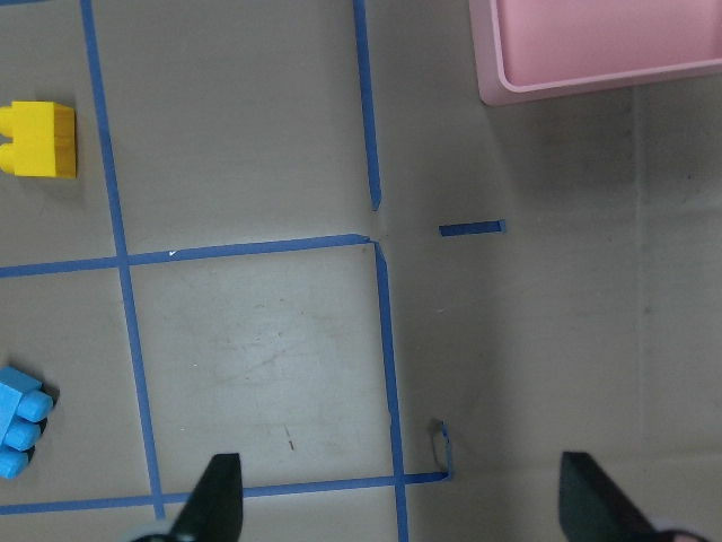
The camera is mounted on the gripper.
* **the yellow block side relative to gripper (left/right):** Left
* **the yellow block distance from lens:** 44.4 centimetres
